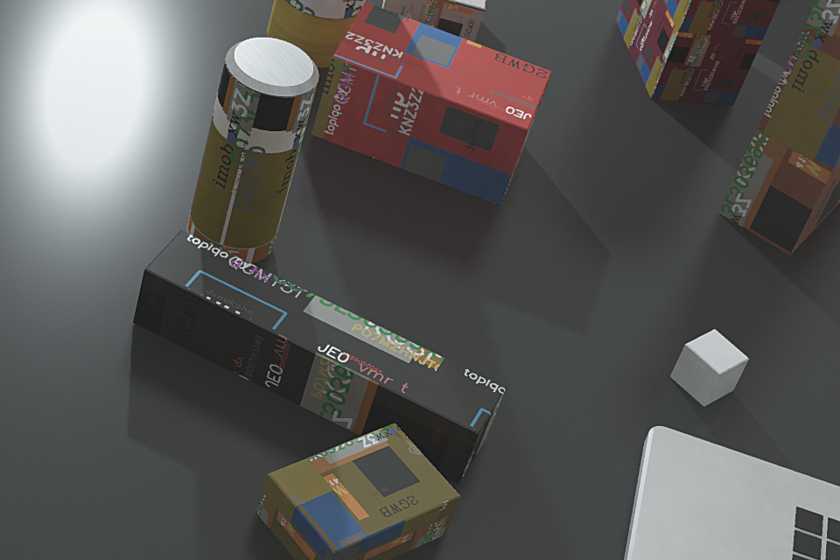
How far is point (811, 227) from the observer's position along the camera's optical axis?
130.2cm

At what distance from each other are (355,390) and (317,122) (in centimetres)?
26.3

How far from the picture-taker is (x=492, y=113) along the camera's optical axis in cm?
121.0

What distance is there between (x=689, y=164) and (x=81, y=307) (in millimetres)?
468

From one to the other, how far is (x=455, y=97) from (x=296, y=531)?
353 millimetres

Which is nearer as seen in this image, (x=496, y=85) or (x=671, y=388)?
(x=671, y=388)

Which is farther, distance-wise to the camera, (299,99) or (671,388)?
(671,388)

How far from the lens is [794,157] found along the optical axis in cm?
125.1

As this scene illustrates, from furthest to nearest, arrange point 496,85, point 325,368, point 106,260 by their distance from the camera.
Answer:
point 496,85 > point 106,260 > point 325,368

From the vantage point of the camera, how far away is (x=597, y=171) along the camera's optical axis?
4.282 feet

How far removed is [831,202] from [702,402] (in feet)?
0.78

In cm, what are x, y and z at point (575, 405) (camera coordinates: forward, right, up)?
(112.3, 9.1, -7.3)

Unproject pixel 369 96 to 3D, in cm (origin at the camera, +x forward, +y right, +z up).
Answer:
(122.3, -3.2, 11.7)

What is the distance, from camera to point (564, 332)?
1170 mm

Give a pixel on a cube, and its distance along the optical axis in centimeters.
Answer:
[709,367], 113.7 centimeters

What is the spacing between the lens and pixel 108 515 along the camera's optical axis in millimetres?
972

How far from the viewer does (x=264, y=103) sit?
1056mm

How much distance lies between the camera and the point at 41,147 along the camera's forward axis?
117.5 centimetres
